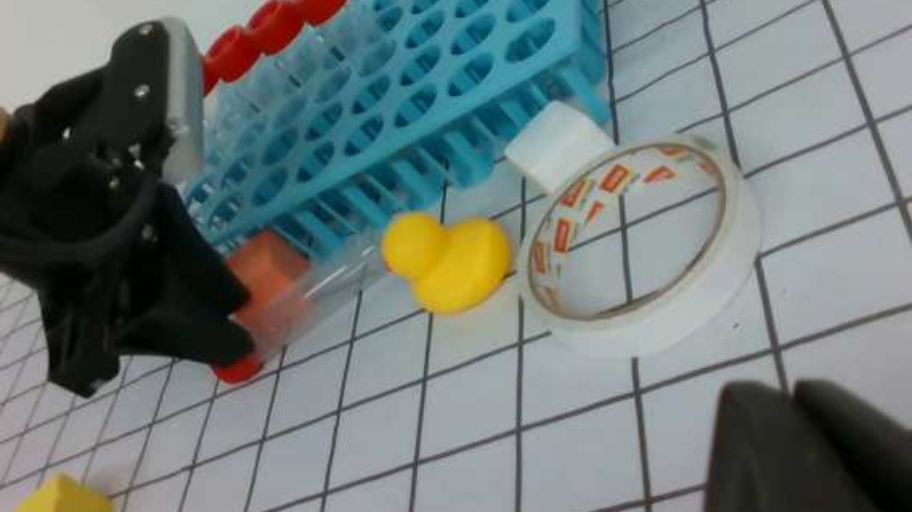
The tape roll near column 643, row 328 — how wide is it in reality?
~0.08 m
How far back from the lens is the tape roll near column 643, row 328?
~0.31 m
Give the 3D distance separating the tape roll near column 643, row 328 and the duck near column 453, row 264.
~0.08 m
